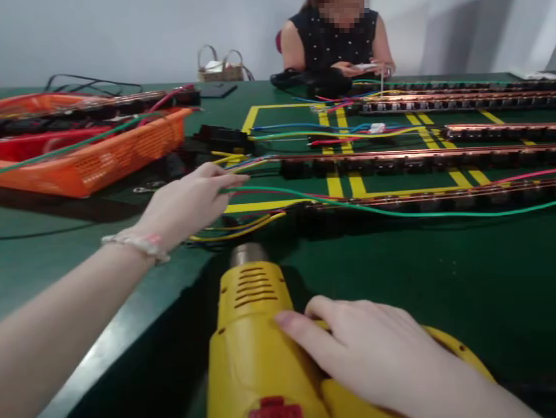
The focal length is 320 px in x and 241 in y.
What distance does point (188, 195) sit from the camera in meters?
0.36

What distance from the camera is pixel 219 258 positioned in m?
0.42

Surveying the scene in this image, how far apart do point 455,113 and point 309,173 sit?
483mm

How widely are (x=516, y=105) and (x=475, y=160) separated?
0.41 m

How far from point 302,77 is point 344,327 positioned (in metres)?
0.85

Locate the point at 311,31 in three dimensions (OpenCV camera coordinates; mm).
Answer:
(107, -865, 1081)

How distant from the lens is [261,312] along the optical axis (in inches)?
10.88

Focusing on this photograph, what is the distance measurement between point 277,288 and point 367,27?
1.24 metres

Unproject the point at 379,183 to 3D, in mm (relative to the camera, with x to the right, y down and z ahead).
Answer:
(163, -53, 502)

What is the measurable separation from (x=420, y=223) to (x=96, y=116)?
62.3 cm

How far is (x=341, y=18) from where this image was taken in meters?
0.90

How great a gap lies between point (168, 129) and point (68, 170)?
0.588ft

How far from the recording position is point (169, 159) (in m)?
0.58

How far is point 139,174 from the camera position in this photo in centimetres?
60.5

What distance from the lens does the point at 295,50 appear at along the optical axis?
3.638 ft

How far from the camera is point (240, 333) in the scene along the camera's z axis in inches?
10.50

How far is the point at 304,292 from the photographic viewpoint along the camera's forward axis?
14.27 inches

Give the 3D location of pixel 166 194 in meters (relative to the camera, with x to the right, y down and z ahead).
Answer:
(-0.108, -0.023, 0.371)
